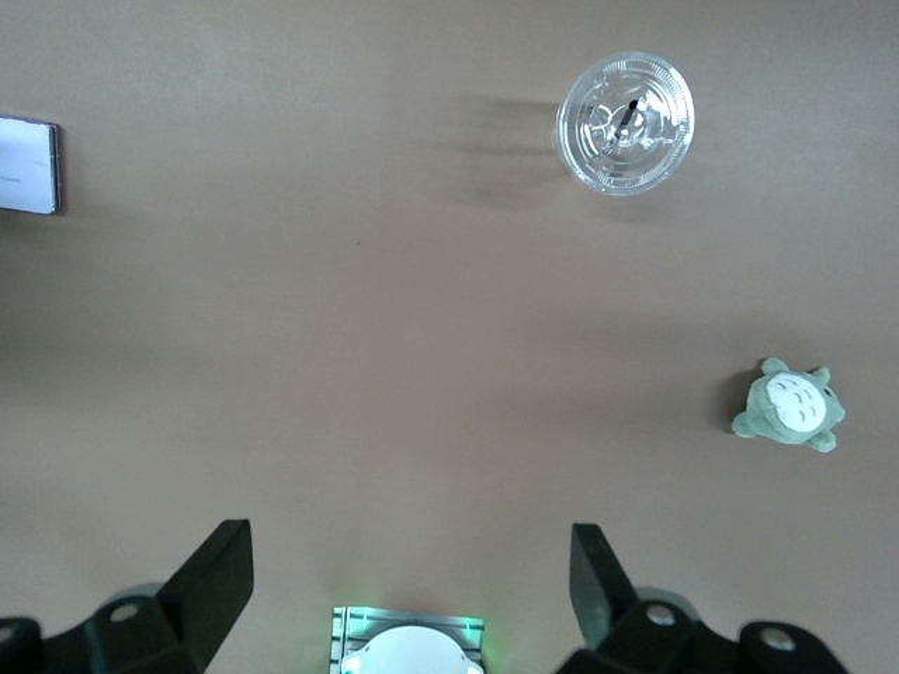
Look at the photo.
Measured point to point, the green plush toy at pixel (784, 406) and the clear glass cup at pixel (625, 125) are 349 mm apart.
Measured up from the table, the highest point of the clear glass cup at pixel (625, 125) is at 184 mm.
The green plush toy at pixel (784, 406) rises 73 mm from the table.
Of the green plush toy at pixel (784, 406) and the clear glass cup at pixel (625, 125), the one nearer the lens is the clear glass cup.
